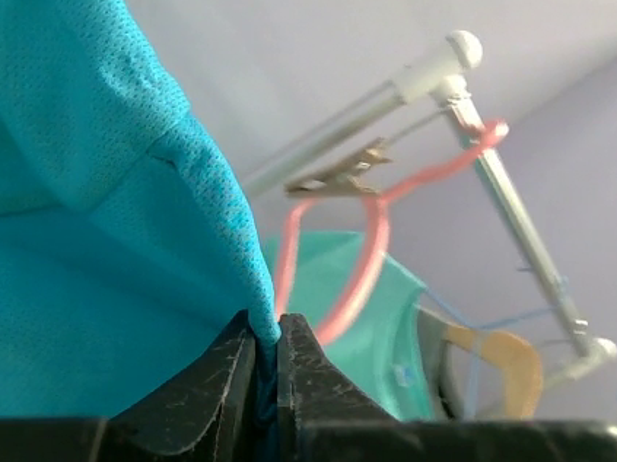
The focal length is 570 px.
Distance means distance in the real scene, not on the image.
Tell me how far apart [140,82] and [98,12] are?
1.7 centimetres

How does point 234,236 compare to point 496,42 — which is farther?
point 496,42

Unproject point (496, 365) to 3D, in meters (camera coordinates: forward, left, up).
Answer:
(0.655, -0.217, -0.155)

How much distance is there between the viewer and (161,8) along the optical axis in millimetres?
616

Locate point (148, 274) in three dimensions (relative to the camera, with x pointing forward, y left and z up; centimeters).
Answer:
(15.1, 4.3, -1.2)

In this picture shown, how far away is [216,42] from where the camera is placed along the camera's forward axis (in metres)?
0.673

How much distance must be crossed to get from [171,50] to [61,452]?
67.8 cm

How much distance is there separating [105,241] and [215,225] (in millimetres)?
46

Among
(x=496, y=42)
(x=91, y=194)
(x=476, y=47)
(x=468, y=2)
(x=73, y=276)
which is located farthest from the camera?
(x=496, y=42)

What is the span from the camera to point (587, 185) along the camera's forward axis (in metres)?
0.867

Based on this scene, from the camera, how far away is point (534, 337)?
29.02 inches

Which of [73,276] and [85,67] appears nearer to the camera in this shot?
[85,67]

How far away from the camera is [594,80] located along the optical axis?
932mm

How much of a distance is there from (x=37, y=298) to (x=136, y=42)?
0.079 metres

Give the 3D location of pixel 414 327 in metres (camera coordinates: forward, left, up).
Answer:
(0.650, -0.121, -0.110)

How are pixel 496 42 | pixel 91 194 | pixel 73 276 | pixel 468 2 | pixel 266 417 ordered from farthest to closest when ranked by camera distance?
pixel 496 42 → pixel 468 2 → pixel 73 276 → pixel 91 194 → pixel 266 417

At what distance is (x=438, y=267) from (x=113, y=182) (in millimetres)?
860

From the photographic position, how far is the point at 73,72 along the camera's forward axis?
0.127 m

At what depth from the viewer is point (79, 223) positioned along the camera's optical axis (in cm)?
15.2

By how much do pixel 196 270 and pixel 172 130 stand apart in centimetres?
3.7

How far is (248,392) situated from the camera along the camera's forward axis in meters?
0.099

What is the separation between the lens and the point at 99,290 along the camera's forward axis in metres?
0.159

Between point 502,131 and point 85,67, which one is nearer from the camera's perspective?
point 85,67
